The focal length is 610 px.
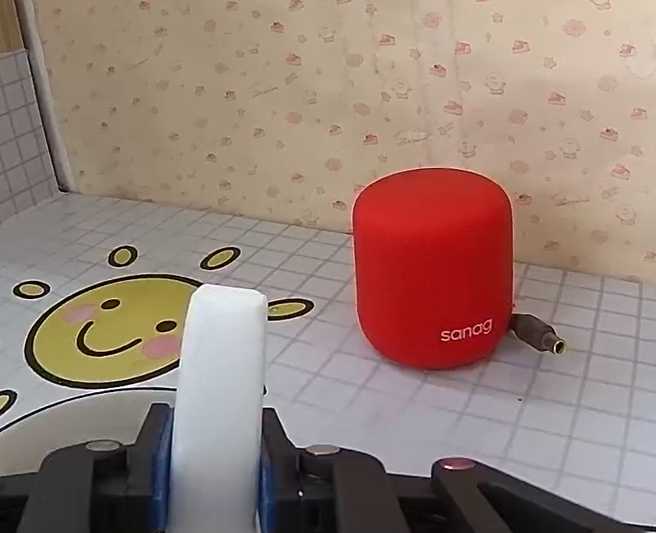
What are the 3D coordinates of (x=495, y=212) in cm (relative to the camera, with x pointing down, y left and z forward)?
(-2.4, -7.7, 27.2)

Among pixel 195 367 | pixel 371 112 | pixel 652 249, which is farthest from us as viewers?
pixel 371 112

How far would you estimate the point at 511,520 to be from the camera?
0.080 m

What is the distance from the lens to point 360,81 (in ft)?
1.258

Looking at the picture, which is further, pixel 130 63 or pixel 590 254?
pixel 130 63

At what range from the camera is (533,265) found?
15.22 inches

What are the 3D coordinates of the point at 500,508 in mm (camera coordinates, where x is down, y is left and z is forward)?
(34, -26, 82)

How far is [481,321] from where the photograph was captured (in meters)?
0.283

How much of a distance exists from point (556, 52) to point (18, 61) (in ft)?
1.499

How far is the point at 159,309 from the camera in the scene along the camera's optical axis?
368mm

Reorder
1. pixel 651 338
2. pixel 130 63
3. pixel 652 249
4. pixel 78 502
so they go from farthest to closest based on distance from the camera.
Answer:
pixel 130 63, pixel 652 249, pixel 651 338, pixel 78 502

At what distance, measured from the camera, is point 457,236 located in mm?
265

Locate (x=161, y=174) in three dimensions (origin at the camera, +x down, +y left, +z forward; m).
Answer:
(-0.079, 0.140, 0.507)

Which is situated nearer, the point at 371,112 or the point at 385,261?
the point at 385,261

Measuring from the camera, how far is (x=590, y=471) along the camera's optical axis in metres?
0.232

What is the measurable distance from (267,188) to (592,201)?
23.8 centimetres

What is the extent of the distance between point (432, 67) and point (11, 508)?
33.8 centimetres

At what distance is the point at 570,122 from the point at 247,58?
0.223m

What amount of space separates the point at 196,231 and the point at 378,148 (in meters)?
0.157

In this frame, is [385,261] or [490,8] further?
[490,8]

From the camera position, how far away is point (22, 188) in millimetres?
527

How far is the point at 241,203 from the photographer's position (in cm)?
48.4
